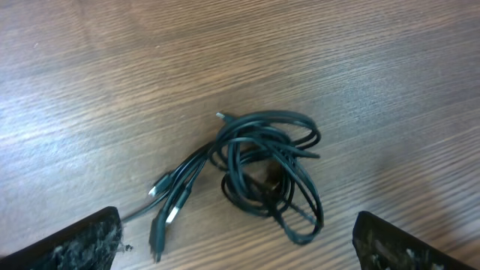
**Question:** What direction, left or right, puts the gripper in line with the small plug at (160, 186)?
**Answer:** left

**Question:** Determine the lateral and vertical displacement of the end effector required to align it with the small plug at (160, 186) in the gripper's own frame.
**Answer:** left by 2.6in; down by 2.1in

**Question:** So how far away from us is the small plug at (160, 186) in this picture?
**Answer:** ~7.9in

